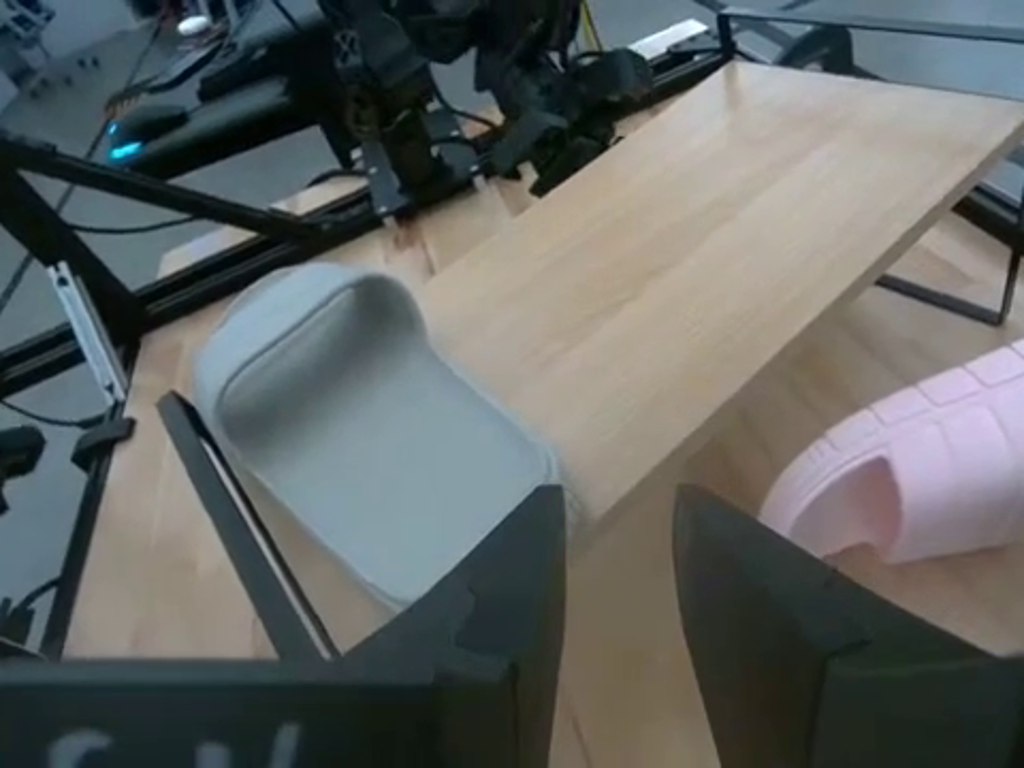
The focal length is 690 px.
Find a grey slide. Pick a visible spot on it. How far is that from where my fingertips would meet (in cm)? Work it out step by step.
Where the fingertips would meet: at (629, 505), depth ≈ 10.9 cm
Grey slide: at (393, 459), depth ≈ 25.0 cm
Ahead = object depth - fingertip depth = 25.0 - 10.9 = 14.1 cm
Right of the fingertips ≈ -7.2 cm
Down from the fingertips ≈ 0.7 cm
Total distance = √(ahead² + right² + down²) = √(14.1² + (-7.2)² + 0.7²) = 15.8 cm
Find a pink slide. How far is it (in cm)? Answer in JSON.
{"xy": [1016, 436], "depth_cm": 27.3}
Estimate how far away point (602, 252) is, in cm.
35.9
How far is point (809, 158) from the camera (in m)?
0.360
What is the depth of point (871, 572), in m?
0.350
